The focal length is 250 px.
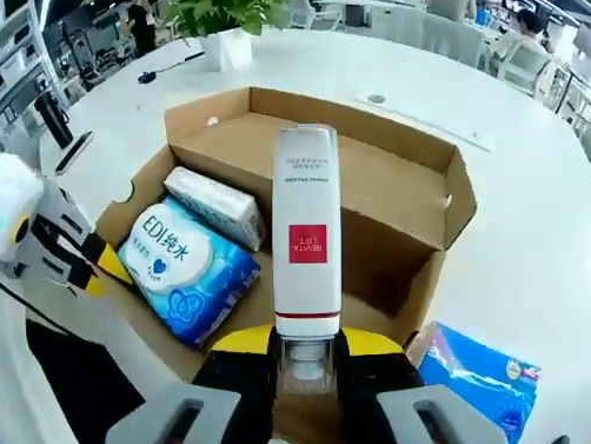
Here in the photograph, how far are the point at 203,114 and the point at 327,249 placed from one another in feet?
0.88

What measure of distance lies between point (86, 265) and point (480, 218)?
1.492ft

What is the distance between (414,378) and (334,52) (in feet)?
2.73

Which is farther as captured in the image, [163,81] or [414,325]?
[163,81]

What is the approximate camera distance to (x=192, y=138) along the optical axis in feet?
0.85

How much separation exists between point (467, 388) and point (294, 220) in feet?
0.55

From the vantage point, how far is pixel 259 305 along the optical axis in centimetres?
22.9

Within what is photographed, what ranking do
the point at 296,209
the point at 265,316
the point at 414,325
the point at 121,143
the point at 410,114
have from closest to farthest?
the point at 296,209
the point at 414,325
the point at 265,316
the point at 410,114
the point at 121,143

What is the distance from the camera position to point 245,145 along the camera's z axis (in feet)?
0.82

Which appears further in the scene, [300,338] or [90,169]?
[90,169]

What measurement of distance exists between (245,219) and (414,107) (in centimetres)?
41.5

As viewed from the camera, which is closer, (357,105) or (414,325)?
(414,325)

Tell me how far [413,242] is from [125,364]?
316 mm

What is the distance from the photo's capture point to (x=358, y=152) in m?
0.27

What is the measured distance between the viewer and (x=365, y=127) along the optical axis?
28.0 cm

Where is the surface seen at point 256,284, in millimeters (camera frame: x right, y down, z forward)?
(-39, 63, 241)

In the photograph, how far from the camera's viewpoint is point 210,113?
11.33 inches

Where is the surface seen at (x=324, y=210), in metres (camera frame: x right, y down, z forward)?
(0.011, -0.005, 0.095)

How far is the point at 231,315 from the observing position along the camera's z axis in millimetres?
225

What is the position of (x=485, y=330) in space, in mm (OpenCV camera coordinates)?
(198, 114, 185)

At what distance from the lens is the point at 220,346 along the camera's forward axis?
83 millimetres

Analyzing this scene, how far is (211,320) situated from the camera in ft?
0.64

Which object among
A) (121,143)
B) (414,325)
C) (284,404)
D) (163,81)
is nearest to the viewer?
(414,325)
